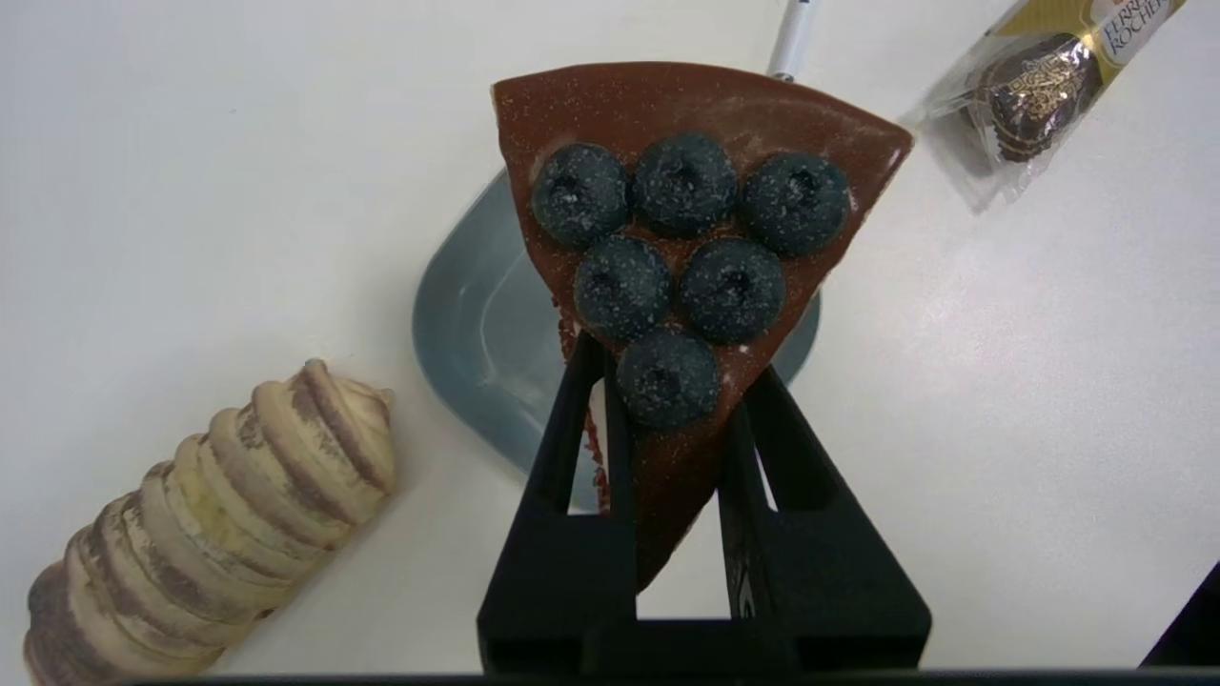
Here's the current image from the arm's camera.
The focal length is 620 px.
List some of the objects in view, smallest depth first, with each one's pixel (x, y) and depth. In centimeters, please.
- wrapped chocolate pack: [999, 117]; 22.6 cm
- blue-gray plate: [485, 336]; 24.9 cm
- white pen: [790, 45]; 25.4 cm

